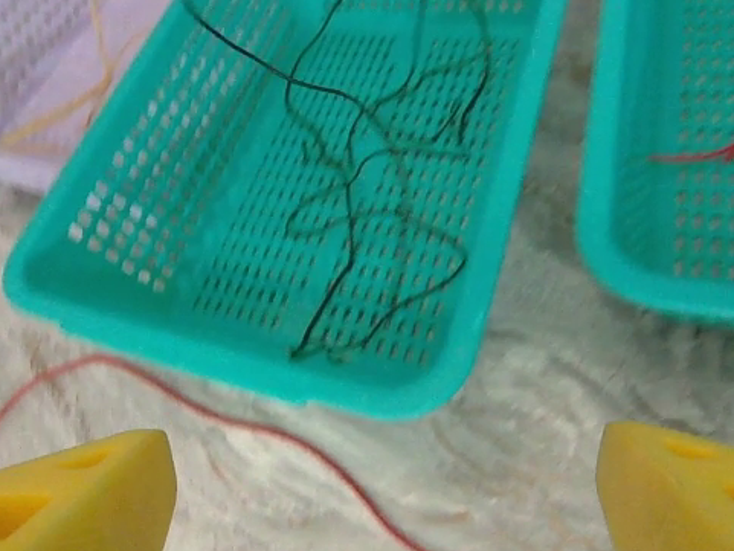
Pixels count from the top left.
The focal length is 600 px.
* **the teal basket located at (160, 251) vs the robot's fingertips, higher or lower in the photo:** Higher.
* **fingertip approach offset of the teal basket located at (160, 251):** 11.2 in.
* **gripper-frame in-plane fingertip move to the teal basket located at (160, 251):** 5.7 in to the left, 4.3 in down.
